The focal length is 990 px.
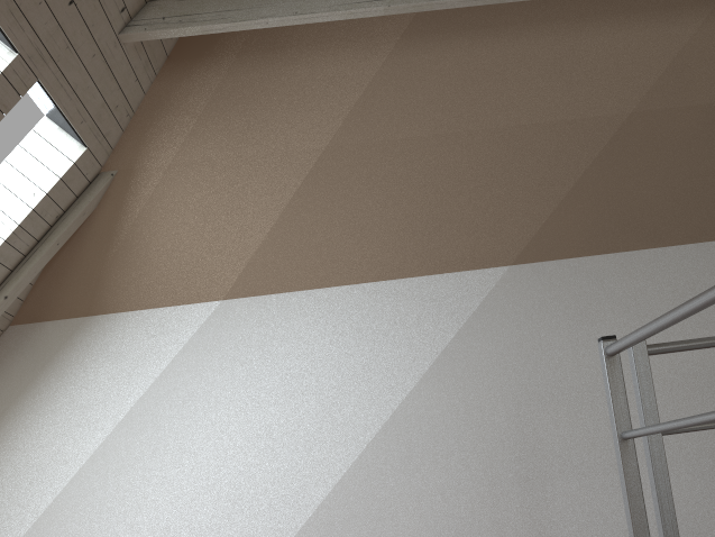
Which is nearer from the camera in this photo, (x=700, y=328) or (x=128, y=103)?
(x=128, y=103)

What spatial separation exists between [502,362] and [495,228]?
18.1 inches

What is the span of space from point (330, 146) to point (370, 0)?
588 mm

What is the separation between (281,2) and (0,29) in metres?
0.78

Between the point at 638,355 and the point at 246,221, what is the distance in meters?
1.64

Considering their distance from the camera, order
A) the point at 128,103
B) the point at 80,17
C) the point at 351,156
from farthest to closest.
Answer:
the point at 351,156 > the point at 128,103 > the point at 80,17

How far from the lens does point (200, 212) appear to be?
328cm

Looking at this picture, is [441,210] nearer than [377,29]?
No

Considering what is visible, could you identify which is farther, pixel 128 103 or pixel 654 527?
pixel 654 527

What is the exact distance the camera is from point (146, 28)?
2.74 m

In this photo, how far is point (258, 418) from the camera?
3.32m

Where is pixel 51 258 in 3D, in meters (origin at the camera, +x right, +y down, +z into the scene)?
(-1.01, -0.03, 3.30)

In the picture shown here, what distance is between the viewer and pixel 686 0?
315 centimetres

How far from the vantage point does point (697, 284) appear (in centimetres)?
345

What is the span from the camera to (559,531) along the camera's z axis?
10.6ft

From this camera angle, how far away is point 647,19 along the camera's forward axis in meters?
3.16

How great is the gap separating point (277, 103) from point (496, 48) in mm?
708

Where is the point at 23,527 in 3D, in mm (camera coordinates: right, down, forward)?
(-1104, 854, 3225)

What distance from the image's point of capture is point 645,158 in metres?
3.34

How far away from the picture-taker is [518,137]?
3.27 meters

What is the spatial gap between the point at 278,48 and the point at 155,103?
0.42m

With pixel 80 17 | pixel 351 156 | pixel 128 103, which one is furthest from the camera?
pixel 351 156

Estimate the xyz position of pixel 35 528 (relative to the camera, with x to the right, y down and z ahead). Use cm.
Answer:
(-106, 86, 322)
